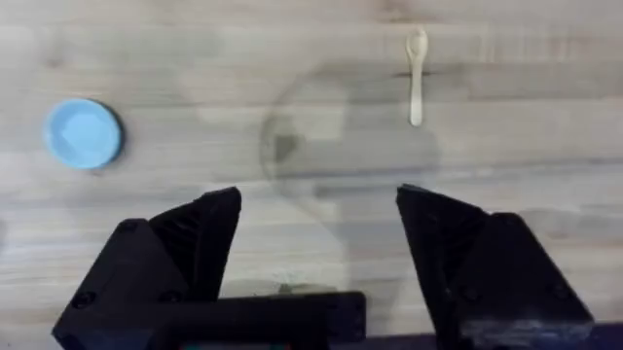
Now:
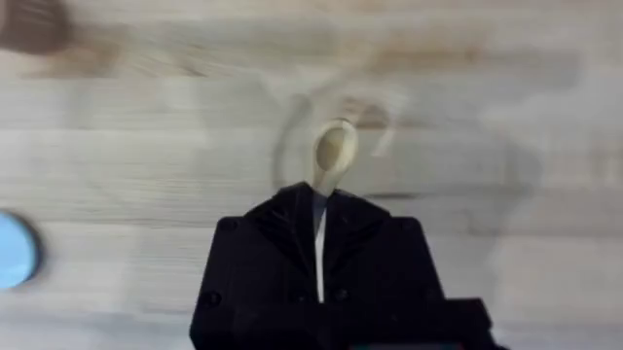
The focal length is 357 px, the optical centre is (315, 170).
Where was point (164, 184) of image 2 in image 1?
[236, 70]
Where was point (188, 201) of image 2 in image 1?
[256, 85]
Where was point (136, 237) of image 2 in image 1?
[211, 118]
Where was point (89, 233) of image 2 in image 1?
[168, 117]
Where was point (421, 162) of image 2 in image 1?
[436, 47]
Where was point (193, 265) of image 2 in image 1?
[260, 139]
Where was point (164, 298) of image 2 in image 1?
[236, 170]
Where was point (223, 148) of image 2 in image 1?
[286, 38]
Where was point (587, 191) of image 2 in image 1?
[547, 66]
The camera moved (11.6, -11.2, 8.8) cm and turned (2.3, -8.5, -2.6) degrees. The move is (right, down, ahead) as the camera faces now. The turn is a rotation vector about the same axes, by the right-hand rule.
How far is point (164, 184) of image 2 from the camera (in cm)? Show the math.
Same point in image 1: (236, 70)
Lens distortion: small
Without the rotation = (236, 70) rotated by (-2.3, 8.5, 2.6) degrees = (295, 85)
Disparity in x = 295 − 164 = 131 px
Pixels from centre = 295 − 315 = -20 px
Depth = (focal length × move right − pixels from centre × move ahead) / disparity = (357 × 11.6 − (-20) × 8.8) / 131 = (4141.2 − (-176)) / 131 = 4317.2 / 131 = 33.0 cm
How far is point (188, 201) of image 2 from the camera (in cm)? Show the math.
Same point in image 1: (256, 85)
Lens distortion: small
Without the rotation = (256, 85) rotated by (-2.3, 8.5, 2.6) degrees = (313, 100)
Disparity in x = 313 − 188 = 125 px
Pixels from centre = 313 − 315 = -2 px
Depth = (focal length × move right − pixels from centre × move ahead) / disparity = (357 × 11.6 − (-2) × 8.8) / 125 = (4141.2 − (-17.6)) / 125 = 4158.8 / 125 = 33.3 cm
